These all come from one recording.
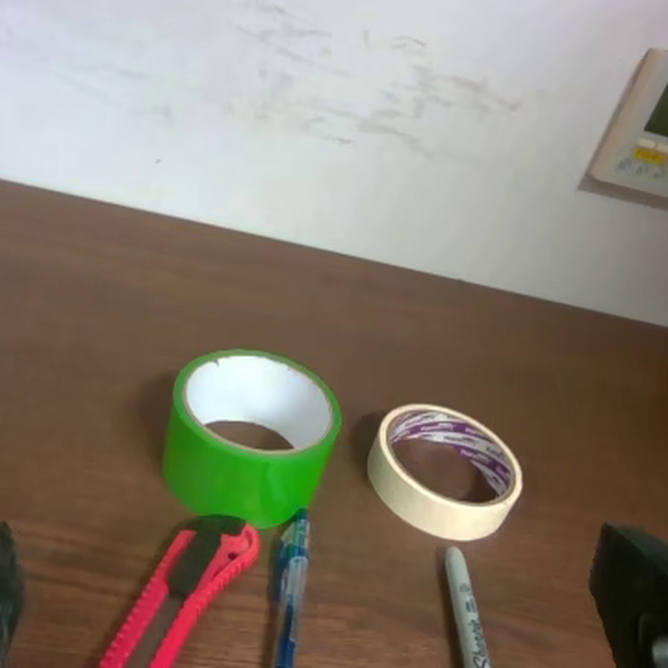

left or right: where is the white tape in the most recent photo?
right

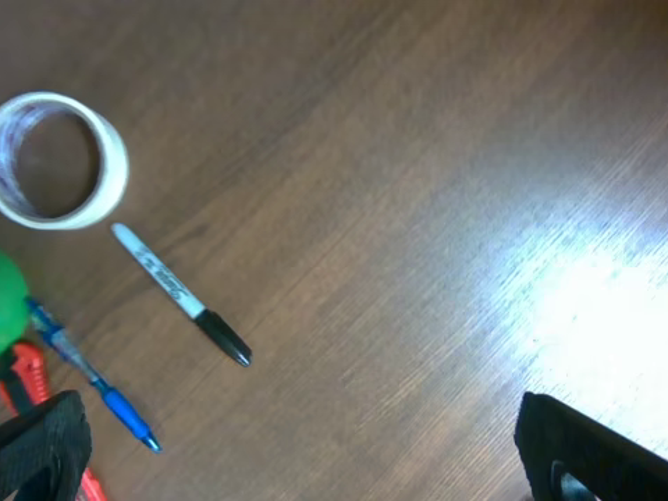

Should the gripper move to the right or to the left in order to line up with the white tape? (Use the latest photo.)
left

